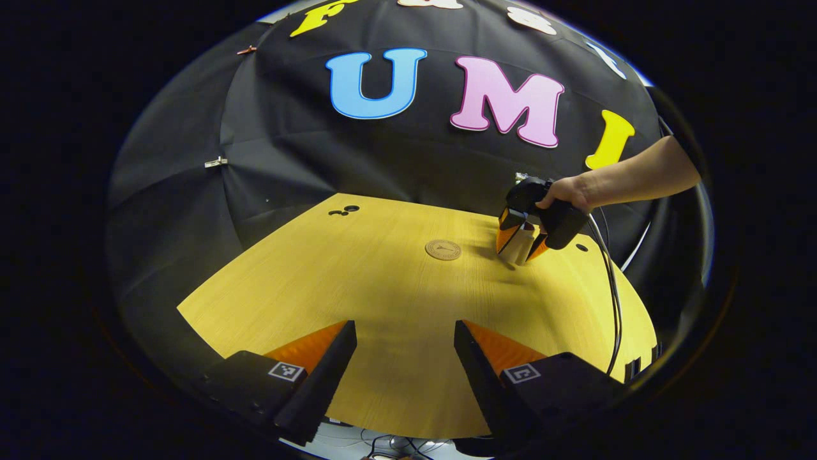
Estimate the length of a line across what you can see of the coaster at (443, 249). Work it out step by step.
Actual size ≈ 9.0 cm
Edge pixels: (425, 250), (461, 250)
Apparent size = 461 - 425 = 36 px
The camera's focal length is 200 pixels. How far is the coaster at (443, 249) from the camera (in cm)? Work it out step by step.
Distance = focal length × actual size / apparent size = 200 × 9.0 / 36 = 50.0 cm
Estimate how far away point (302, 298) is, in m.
0.31
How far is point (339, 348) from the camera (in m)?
0.11
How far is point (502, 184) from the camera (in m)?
0.63
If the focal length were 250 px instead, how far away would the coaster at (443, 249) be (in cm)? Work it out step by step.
Distance = focal length × actual size / apparent size = 250 × 9.0 / 36 = 62.5 cm
